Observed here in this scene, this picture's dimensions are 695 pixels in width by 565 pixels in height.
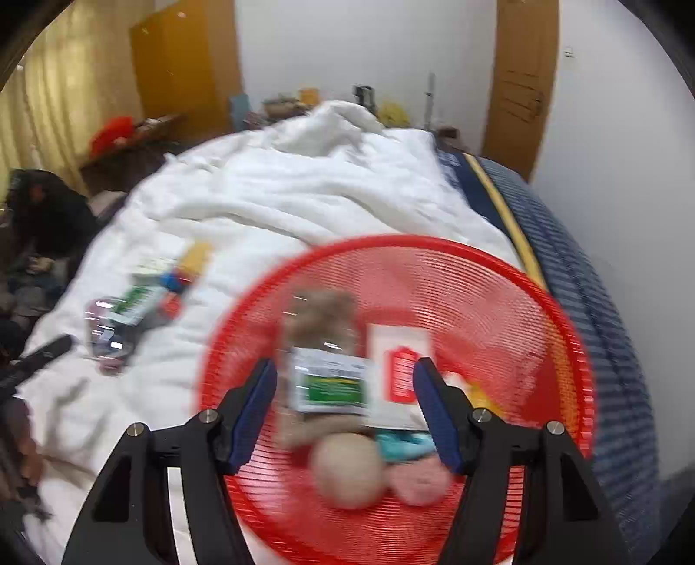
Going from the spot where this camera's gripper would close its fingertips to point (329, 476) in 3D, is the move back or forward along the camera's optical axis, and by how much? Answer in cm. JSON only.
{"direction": "forward", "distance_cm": 4.5}

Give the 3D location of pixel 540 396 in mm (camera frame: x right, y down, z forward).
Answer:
(193, 103, 197)

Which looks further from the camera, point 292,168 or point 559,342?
point 292,168

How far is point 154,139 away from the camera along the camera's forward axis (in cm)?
130.8

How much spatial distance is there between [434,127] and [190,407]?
2.60 meters

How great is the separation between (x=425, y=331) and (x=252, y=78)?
2697 millimetres

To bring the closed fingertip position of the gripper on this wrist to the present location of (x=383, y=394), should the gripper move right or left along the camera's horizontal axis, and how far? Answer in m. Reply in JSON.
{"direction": "right", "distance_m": 0.037}

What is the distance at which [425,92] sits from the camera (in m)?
1.74

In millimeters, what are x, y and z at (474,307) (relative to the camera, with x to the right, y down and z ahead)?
(153, 17, 288)

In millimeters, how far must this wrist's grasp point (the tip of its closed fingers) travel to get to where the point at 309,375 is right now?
129

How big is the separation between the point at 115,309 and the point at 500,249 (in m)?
0.78

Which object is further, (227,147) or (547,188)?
(547,188)

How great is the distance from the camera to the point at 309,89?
177.9cm

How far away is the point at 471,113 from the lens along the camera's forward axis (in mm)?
1845

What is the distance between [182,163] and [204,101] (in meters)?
1.47

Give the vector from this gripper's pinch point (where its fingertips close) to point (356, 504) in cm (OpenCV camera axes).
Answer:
(0.8, 13.1, 3.2)

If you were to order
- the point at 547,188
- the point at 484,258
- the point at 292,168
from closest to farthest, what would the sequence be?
the point at 484,258 < the point at 292,168 < the point at 547,188

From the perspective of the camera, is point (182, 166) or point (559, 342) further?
point (182, 166)

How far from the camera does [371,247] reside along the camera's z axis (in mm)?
311

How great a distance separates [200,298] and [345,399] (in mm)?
211

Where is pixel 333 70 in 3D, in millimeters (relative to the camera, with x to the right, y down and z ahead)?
(-101, -1902, 1699)

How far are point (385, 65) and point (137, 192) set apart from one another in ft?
6.90

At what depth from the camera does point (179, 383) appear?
22.7 cm

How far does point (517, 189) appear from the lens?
924 mm

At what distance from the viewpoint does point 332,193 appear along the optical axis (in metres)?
0.52

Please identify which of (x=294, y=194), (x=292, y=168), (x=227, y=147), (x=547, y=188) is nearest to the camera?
(x=294, y=194)

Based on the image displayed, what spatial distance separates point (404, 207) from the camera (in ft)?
1.63
